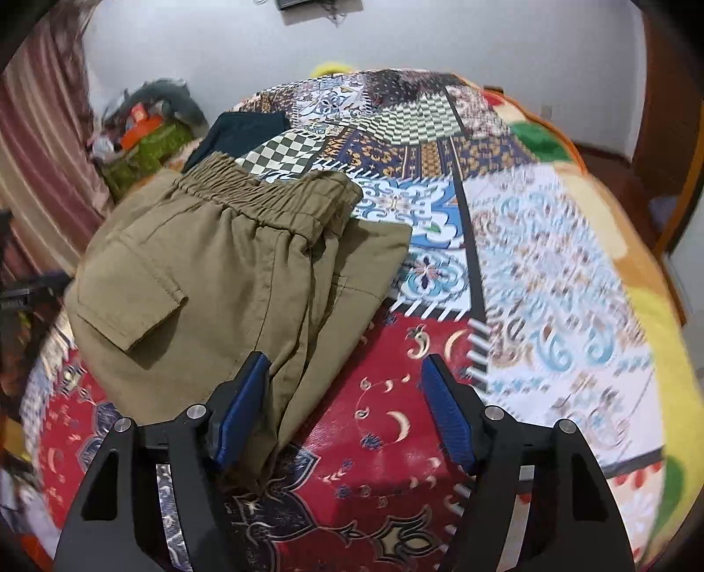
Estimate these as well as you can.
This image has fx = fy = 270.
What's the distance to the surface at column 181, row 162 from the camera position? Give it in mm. 761 mm
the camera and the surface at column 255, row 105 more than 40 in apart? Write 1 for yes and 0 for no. 0
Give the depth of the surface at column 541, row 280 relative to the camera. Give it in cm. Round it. 14 cm
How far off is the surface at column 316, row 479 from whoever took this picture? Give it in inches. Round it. 4 in
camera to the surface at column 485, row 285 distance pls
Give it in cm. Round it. 16 cm
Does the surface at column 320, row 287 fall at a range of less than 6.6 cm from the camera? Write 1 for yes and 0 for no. 0
